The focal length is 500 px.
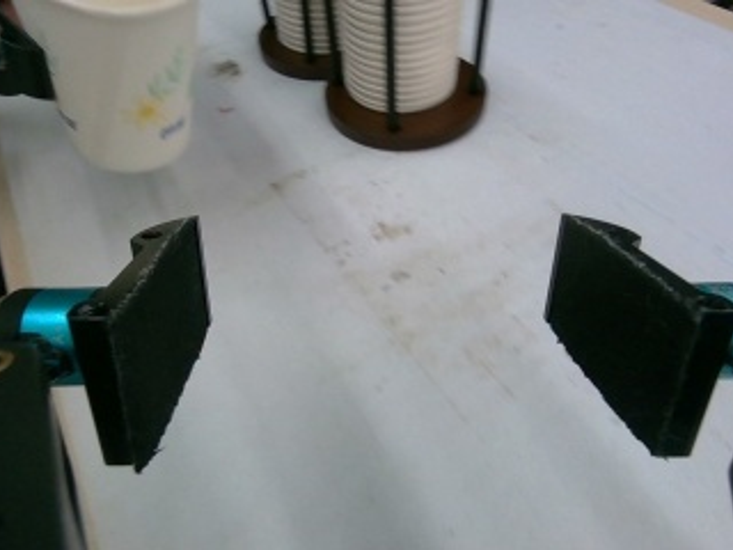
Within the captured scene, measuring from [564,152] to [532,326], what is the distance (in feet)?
0.427

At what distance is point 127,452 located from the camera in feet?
0.245

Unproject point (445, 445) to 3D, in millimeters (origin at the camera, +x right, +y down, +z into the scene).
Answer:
(31, 67, 196)

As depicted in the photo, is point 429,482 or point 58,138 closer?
point 429,482

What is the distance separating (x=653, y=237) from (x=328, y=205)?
0.170 m

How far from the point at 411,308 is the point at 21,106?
0.334m

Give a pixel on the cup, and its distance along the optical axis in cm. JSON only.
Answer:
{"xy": [129, 79], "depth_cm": 18.0}

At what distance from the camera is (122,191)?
11.52 inches

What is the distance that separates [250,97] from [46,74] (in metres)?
0.181

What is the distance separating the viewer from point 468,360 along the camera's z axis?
21.9cm

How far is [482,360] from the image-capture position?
0.718 feet

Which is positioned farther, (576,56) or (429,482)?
(576,56)

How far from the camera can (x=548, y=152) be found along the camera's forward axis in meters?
0.305

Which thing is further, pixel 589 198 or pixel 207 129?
pixel 207 129

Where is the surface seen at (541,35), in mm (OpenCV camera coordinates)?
(135, -186, 392)

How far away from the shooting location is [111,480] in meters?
0.189

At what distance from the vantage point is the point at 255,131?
1.067 ft

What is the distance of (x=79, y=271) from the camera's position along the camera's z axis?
25.5 centimetres
